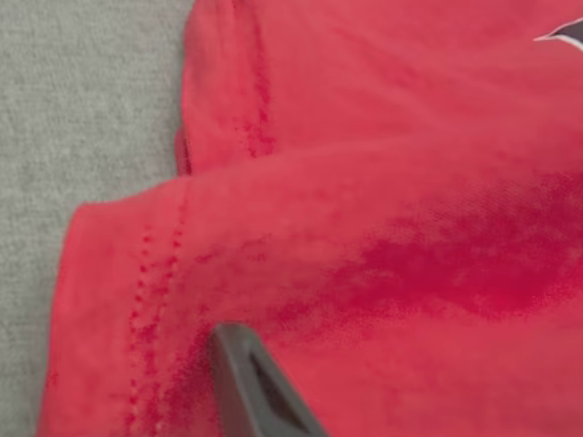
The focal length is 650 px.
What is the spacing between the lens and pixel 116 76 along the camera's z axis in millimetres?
174

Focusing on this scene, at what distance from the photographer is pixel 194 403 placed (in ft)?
0.332

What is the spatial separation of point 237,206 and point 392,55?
0.381 feet

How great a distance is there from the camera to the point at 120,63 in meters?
0.180

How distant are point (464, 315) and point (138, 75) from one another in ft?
0.332

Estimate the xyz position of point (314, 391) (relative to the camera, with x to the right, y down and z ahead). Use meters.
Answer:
(0.004, 0.031, 0.118)

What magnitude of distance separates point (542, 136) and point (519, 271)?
0.028 metres

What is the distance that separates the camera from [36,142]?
145mm

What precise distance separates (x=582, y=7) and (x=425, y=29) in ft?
0.298

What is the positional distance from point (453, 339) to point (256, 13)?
0.338 feet

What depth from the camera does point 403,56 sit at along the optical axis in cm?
21.5

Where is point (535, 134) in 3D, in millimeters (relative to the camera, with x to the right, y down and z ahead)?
(47, -16, 150)

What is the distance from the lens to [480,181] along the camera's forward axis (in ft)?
0.460

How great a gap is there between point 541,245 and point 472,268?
1.8cm

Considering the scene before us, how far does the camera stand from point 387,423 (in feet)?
0.390

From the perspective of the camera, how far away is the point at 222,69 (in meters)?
0.171

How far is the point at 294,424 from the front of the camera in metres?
0.086

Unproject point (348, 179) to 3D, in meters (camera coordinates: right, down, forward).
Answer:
(0.010, -0.007, 0.128)
